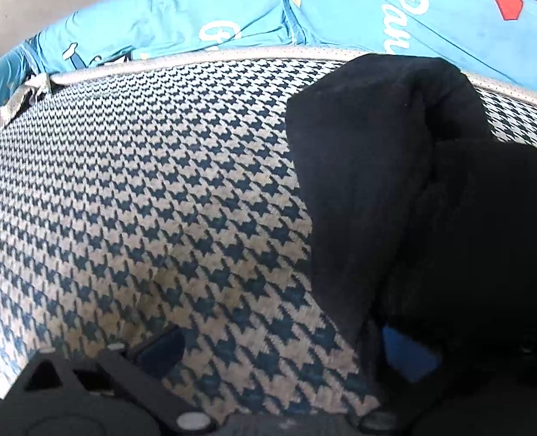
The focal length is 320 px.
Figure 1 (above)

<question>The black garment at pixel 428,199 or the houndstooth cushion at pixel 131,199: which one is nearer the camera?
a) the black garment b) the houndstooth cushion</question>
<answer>a)</answer>
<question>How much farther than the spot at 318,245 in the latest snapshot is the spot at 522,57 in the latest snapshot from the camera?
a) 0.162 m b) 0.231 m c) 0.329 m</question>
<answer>a)</answer>
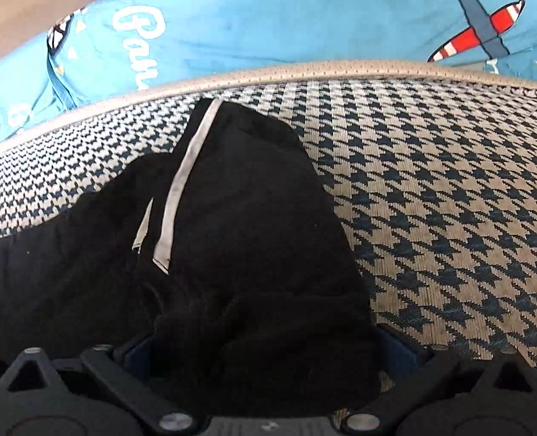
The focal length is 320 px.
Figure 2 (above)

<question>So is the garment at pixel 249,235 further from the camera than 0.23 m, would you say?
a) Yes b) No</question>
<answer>b)</answer>
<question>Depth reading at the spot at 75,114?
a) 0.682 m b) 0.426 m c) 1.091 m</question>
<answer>b)</answer>
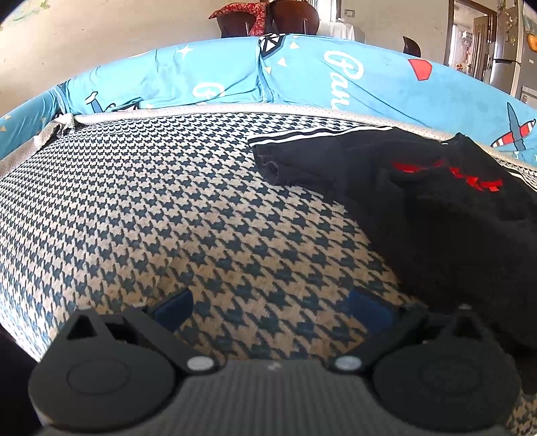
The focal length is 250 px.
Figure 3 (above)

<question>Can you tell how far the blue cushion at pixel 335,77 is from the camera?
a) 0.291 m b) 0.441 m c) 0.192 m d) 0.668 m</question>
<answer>b)</answer>
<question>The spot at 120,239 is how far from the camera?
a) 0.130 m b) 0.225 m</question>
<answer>b)</answer>
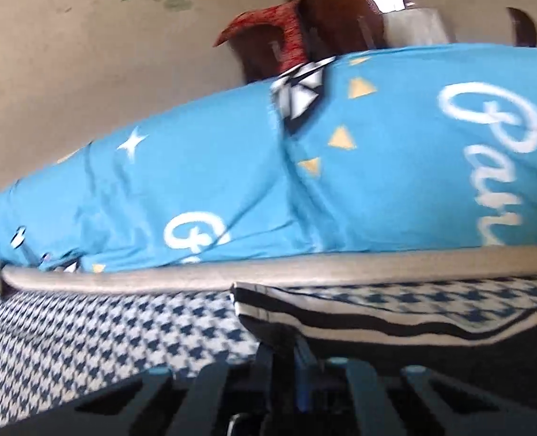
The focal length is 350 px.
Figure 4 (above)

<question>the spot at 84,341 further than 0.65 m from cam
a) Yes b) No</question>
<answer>b)</answer>
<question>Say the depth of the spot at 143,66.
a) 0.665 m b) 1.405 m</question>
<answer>b)</answer>
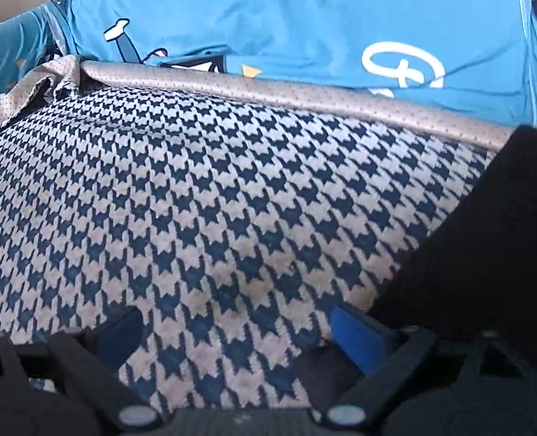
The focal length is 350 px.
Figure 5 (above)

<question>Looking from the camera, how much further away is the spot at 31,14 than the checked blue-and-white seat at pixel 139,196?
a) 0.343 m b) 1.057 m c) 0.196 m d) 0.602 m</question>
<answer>c)</answer>
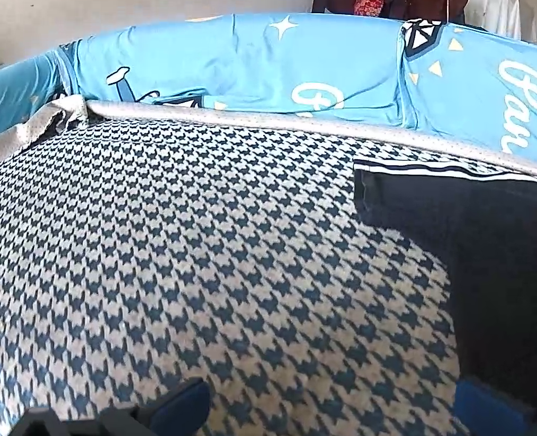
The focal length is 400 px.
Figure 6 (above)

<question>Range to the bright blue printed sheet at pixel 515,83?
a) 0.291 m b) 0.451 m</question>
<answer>b)</answer>
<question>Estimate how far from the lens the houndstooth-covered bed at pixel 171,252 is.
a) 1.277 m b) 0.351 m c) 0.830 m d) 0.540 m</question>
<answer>b)</answer>
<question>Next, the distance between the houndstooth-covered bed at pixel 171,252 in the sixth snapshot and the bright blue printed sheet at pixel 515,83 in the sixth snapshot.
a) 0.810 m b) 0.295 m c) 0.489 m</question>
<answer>c)</answer>
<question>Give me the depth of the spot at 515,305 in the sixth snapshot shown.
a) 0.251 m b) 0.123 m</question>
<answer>a)</answer>
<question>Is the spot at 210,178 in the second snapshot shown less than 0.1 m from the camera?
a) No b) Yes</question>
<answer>a)</answer>
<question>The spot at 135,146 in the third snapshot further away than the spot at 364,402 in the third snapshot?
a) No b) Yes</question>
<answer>b)</answer>
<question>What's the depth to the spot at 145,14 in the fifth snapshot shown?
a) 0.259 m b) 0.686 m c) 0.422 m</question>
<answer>c)</answer>
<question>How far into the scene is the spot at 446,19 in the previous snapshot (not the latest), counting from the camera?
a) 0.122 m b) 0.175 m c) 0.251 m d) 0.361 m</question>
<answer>c)</answer>
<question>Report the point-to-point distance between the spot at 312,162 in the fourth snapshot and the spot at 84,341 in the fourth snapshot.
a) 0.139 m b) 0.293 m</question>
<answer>b)</answer>
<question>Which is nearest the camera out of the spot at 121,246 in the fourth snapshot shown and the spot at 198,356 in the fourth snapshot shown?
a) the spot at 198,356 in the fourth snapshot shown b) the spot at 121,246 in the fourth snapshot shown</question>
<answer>a)</answer>
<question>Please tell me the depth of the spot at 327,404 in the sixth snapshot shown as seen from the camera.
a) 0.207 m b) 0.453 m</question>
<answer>a)</answer>
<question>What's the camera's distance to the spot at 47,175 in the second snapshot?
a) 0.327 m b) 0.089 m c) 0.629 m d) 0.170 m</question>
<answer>a)</answer>
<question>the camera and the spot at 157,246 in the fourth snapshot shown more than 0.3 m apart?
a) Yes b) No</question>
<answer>a)</answer>
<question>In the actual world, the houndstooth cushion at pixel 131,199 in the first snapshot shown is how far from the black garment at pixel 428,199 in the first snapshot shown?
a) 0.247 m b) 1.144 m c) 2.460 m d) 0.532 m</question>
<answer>a)</answer>
